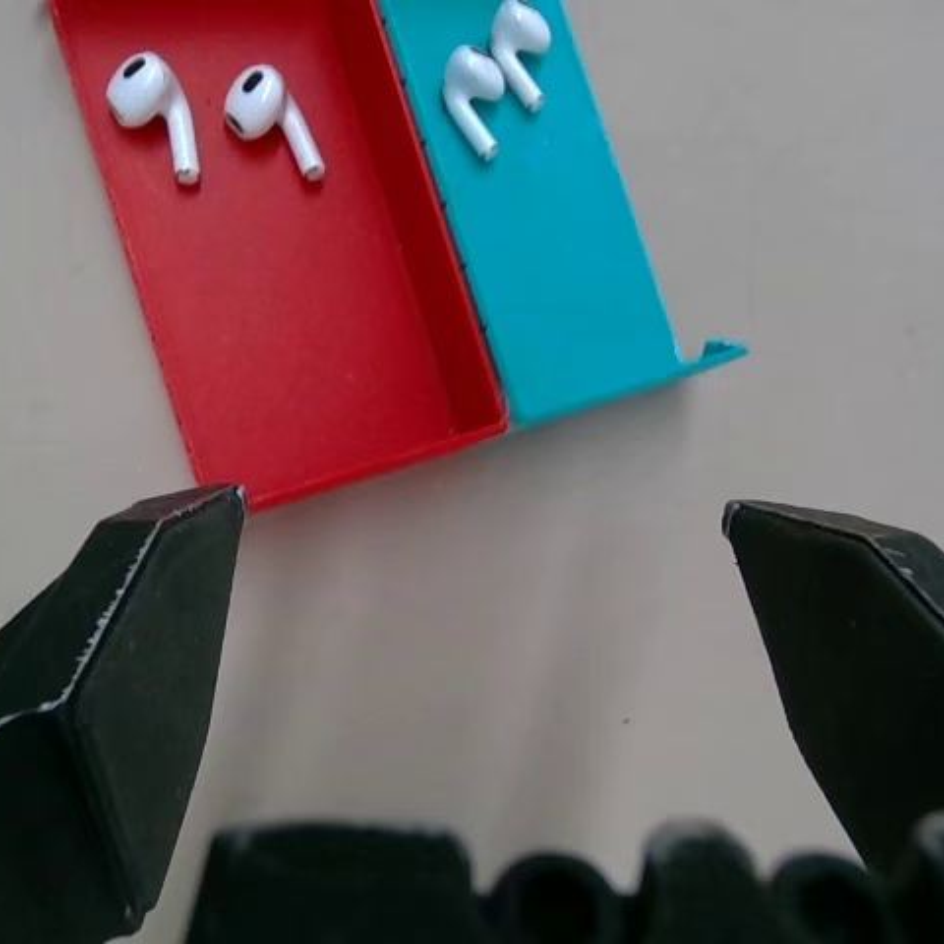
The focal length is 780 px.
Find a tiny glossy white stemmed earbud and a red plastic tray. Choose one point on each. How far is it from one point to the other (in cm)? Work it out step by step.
Tiny glossy white stemmed earbud: pixel (142, 93), depth ≈ 18.3 cm
Red plastic tray: pixel (313, 319), depth ≈ 20.1 cm
Difference across the image ≈ 6.3 cm
Depth difference = 20.1 − 18.3 = 1.8 cm
Distance = √(difference across the image² + depth difference²) = √(6.3² + 1.8²) = 6.6 cm
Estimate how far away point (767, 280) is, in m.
0.244
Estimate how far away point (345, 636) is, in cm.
19.5
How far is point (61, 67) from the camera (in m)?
0.194
